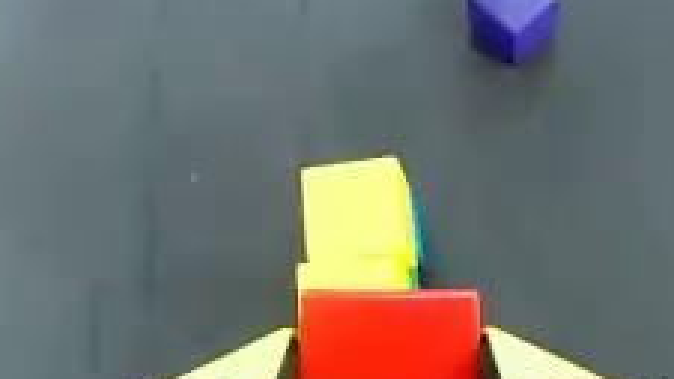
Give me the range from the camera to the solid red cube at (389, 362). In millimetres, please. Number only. 104
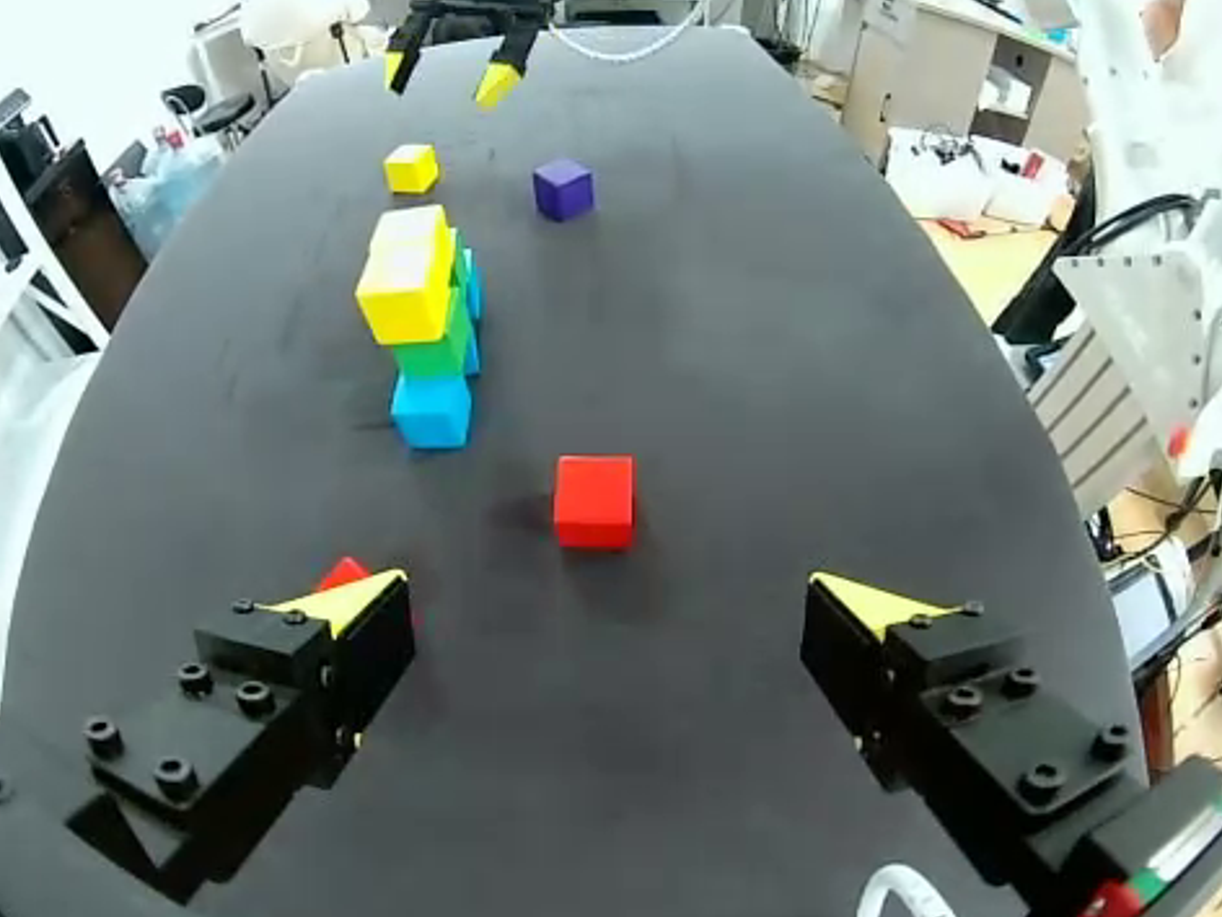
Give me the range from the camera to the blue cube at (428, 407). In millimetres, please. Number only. 240
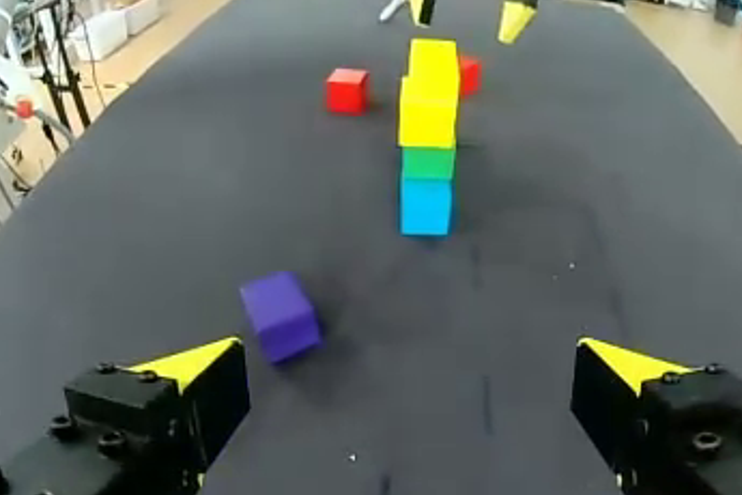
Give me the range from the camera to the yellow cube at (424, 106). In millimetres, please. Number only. 241
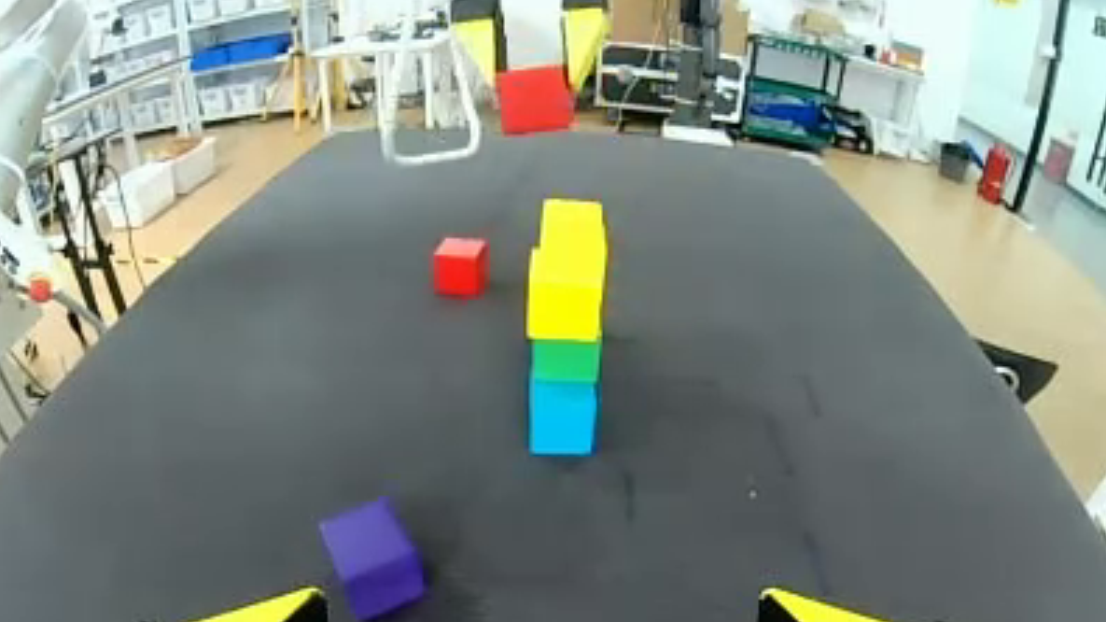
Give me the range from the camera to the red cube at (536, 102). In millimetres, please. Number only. 238
